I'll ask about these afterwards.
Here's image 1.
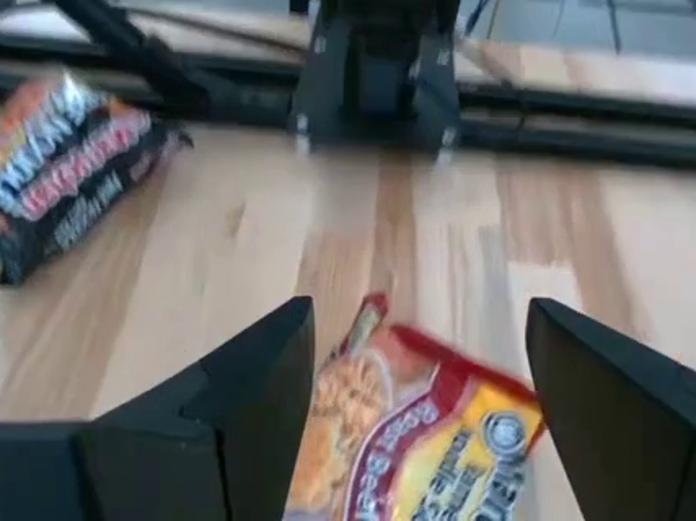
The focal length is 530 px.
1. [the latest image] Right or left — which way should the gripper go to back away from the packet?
Right.
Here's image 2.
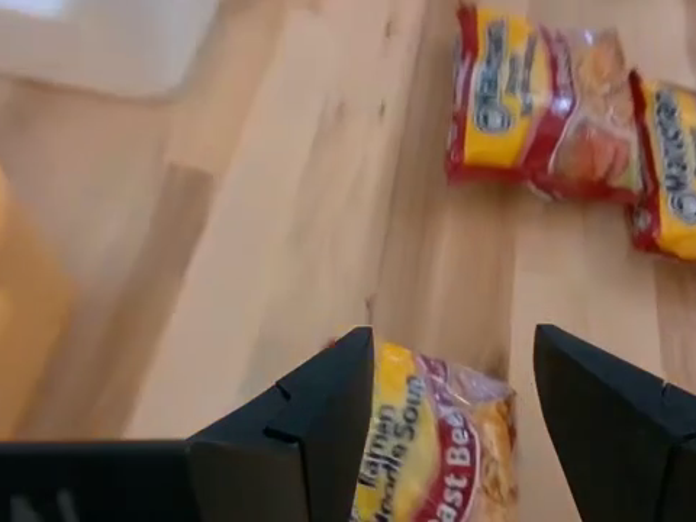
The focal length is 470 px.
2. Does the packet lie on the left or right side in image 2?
Right.
